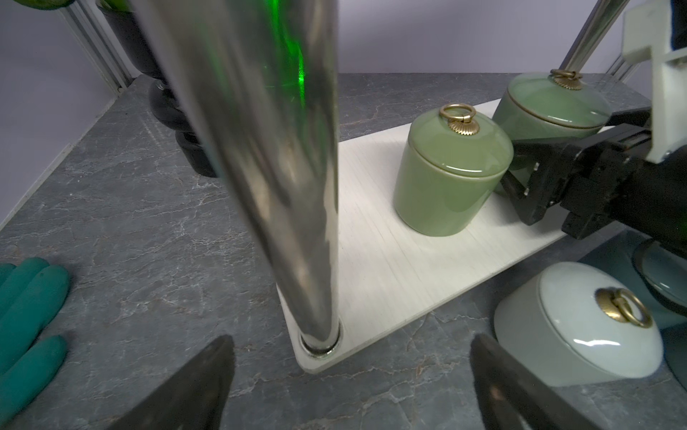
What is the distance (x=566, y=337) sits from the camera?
157 mm

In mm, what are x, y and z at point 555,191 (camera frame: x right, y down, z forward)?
(157, -14, 182)

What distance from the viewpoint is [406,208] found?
0.208m

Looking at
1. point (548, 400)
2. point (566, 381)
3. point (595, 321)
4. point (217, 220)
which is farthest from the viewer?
point (217, 220)

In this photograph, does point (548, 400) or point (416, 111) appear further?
point (416, 111)

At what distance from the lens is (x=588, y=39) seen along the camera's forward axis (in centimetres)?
30.0

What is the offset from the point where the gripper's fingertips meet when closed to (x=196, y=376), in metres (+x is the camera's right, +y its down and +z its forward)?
(-0.046, -0.003, -0.021)

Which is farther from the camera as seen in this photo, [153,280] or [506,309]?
[153,280]

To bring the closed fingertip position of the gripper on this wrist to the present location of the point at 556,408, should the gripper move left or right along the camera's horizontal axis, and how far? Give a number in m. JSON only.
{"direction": "right", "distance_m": 0.052}

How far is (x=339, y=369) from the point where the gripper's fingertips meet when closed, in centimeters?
13.9

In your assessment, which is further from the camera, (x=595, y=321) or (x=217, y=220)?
(x=217, y=220)

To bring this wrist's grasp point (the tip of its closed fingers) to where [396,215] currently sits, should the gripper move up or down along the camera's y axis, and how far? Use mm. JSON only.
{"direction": "up", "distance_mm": 47}

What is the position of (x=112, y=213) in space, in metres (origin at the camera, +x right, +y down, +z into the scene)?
(-0.290, 0.001, 0.298)

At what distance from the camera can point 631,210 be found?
0.513 ft

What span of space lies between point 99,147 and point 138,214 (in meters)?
0.170

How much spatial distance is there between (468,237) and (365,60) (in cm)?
48.9

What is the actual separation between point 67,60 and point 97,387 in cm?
53.2

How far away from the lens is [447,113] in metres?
0.172

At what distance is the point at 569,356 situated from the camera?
159mm

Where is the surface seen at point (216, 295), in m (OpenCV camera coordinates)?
(-0.131, 0.078, 0.243)

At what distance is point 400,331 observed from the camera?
23.0 cm

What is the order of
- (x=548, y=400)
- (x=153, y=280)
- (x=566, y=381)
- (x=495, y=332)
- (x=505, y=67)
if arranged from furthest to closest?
(x=505, y=67), (x=153, y=280), (x=495, y=332), (x=566, y=381), (x=548, y=400)

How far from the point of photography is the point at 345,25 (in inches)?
19.68

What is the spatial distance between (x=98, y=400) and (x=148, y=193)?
0.708 ft

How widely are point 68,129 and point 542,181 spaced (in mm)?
687

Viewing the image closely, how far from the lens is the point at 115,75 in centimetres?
50.1

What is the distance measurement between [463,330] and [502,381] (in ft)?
0.589
